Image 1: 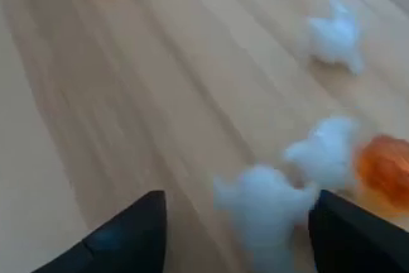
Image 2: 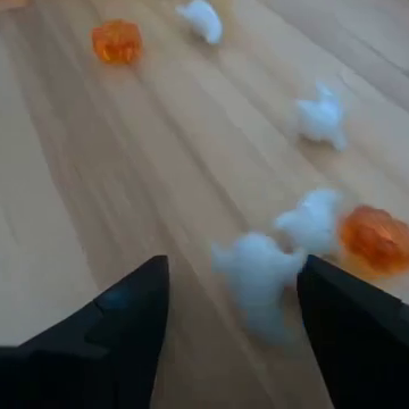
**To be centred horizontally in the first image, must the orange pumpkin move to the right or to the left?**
left

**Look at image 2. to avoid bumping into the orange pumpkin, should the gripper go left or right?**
left

